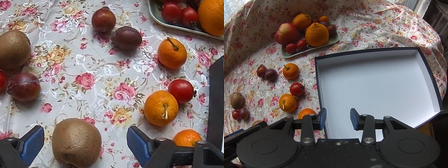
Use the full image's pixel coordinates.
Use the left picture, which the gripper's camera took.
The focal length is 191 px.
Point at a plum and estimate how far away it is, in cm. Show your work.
Position in the image: (24, 86)
Edge pixels: (23, 72), (24, 102)
Span in pixels = √((24 - 23)² + (102 - 72)²) = 30 px
True span ≈ 3.5 cm
Distance from the camera = focal length × true span / span in pixels = 191 × 3.5 / 30 = 22.3 cm
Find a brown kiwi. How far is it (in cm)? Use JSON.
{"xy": [76, 143], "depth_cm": 17.9}
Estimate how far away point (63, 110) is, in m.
0.23
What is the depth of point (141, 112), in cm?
23.3
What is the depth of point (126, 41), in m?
0.24
